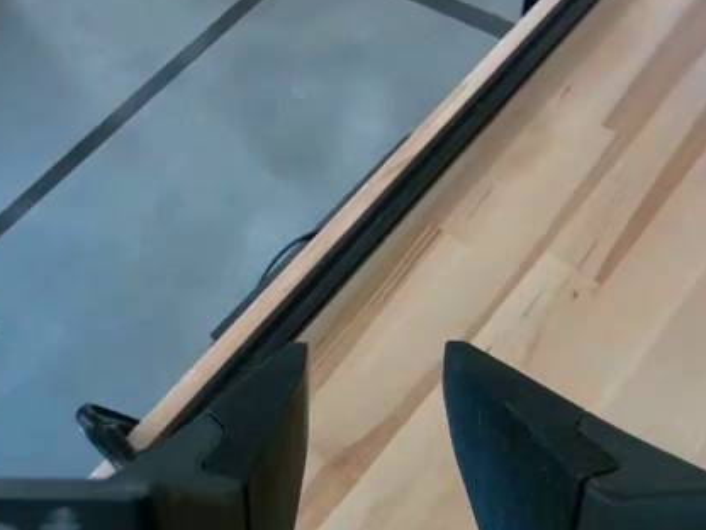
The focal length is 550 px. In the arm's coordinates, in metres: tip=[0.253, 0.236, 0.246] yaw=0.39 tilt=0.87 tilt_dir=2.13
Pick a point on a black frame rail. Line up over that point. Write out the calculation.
Black frame rail: pixel (467, 107)
Where the gripper would land: (438, 509)
Error right in the picture ≈ 0.053 m
Error up in the picture ≈ 0.292 m
Picture right, in the arm's axes = (cos(yaw), sin(yaw)) = (cos(0.39), sin(0.39)) = (0.925, 0.380)
Picture up, in the arm's axes = (-sin(yaw), cos(yaw)) = (-0.380, 0.925)
Move = error right · picture right + error up · picture up = 0.053 · (0.925, 0.380) + 0.292 · (-0.380, 0.925) = (-0.062, 0.290) m
Goal = tip + move = (0.253, 0.236) + (-0.062, 0.290) = (0.191, 0.526) m
Length of the move = √((-0.062)² + 0.290²) = 0.297 m
Already lined up (within 0.02 m)? 0.297 ≥ 0.02, so no
